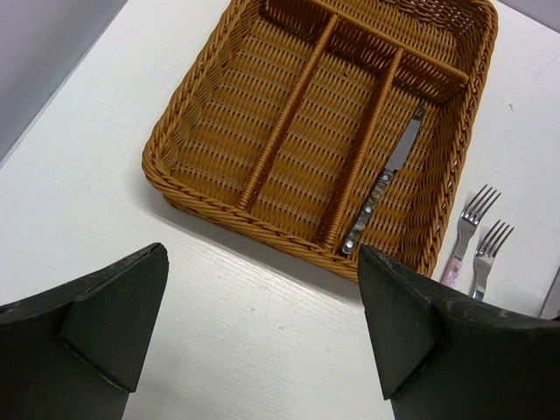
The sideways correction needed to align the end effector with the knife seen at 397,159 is 15.1 cm to the right.
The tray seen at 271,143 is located 19.6 cm from the end effector's fingertips.
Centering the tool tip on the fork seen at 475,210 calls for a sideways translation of 25.2 cm to the right.
